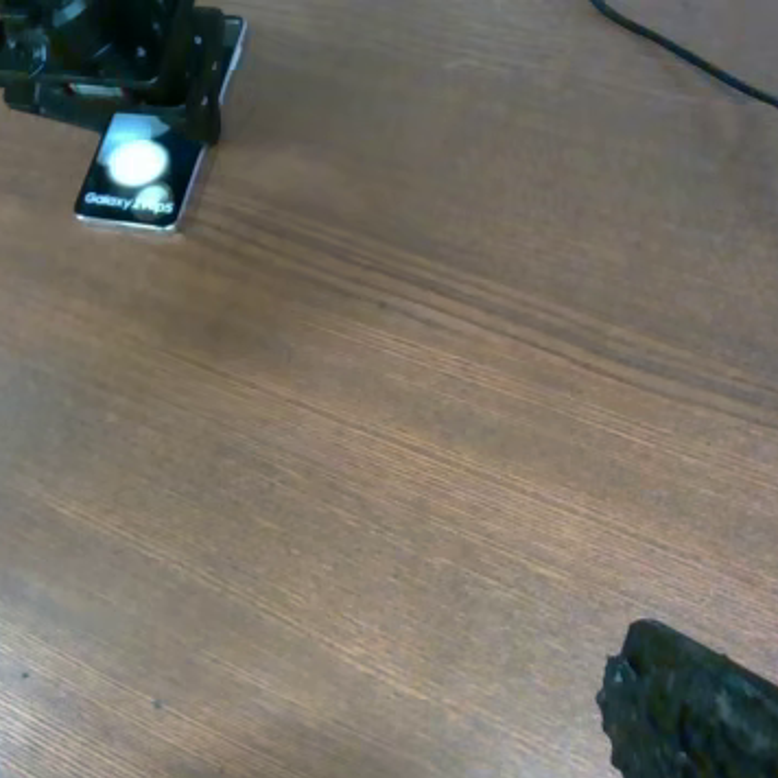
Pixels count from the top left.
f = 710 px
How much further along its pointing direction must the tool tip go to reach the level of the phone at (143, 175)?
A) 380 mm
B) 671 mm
A) 380 mm
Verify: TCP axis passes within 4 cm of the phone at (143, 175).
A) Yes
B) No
B) No
